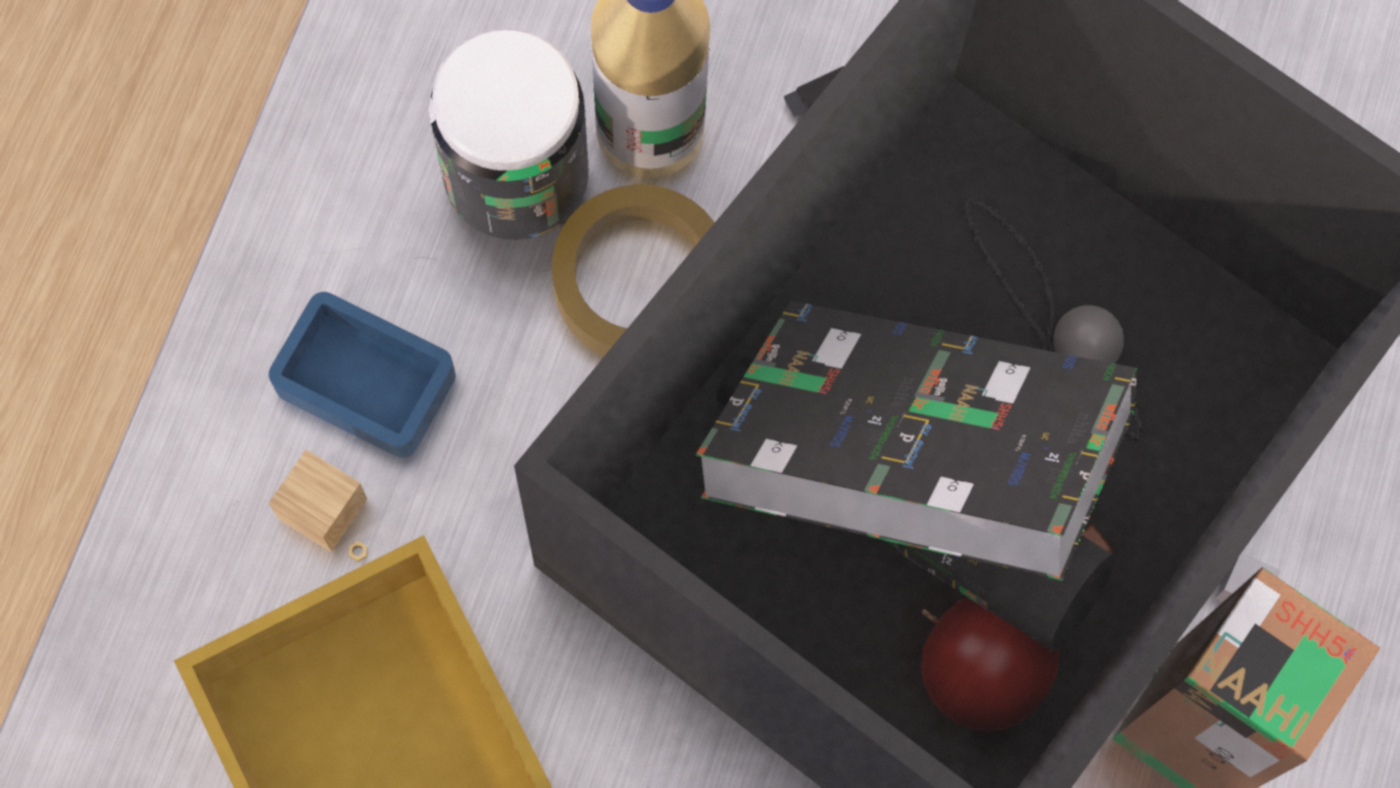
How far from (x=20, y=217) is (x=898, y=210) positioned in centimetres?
109.2

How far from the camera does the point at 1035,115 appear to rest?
1.423 m

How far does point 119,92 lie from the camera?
2264 mm

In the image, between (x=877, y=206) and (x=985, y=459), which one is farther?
(x=877, y=206)

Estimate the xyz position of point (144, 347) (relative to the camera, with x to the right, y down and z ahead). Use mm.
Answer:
(-505, -42, 2193)

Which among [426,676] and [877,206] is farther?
[877,206]

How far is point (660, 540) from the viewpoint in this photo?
4.490ft

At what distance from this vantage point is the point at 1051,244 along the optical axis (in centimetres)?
142.5

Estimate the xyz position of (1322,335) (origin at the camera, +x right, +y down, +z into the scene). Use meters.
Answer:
(0.363, -0.034, 1.409)

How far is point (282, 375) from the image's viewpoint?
1373mm

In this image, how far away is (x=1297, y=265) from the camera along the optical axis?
4.456 ft

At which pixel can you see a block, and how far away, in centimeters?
(318, 500), 133.6 centimeters

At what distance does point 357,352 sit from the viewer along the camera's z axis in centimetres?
139.7

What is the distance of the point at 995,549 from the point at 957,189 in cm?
30.7

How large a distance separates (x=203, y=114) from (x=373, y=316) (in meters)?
0.949

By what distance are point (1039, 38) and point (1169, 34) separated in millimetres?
112

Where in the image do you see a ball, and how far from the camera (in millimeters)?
[1089,334], 1368 millimeters

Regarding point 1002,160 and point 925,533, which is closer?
point 925,533

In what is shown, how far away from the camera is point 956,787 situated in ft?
3.659
